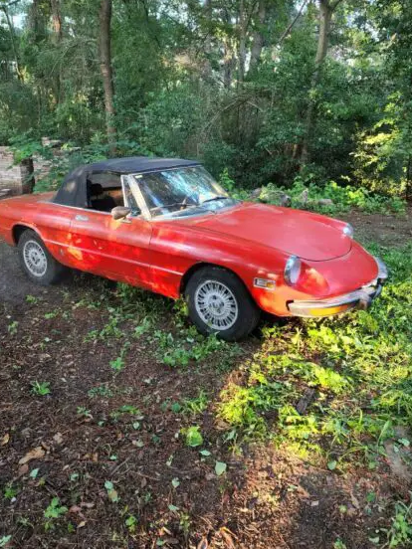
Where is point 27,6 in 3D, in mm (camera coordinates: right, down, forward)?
(-7598, -11408, 17651)

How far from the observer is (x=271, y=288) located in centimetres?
345

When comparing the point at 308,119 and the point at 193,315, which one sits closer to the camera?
the point at 193,315

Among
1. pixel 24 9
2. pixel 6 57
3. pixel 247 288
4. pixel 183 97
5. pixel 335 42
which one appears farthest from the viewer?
pixel 335 42

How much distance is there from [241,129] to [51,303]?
32.5 feet

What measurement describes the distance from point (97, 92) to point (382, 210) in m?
9.36

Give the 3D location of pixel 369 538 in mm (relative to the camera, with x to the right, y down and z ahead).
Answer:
(810, 1308, 2171)

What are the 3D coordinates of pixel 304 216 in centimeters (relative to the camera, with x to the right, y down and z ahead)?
(105, -62, 456)

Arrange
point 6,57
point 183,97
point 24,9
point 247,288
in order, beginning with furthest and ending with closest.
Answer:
point 24,9 → point 6,57 → point 183,97 → point 247,288

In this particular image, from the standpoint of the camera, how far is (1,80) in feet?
46.4

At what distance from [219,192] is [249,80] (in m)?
10.7

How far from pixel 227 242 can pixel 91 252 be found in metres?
1.72

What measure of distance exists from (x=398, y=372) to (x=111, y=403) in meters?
2.21

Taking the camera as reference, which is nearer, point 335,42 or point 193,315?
point 193,315

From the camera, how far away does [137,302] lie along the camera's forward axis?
4705 millimetres

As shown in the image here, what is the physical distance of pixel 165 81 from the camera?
47.2 ft

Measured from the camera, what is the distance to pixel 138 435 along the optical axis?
288cm

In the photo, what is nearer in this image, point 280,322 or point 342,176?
point 280,322

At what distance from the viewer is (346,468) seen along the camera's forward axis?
2553 millimetres

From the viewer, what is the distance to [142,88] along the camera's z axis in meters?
13.8

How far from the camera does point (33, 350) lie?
3.95 meters

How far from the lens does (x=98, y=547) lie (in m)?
2.14

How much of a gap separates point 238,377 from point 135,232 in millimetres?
1748
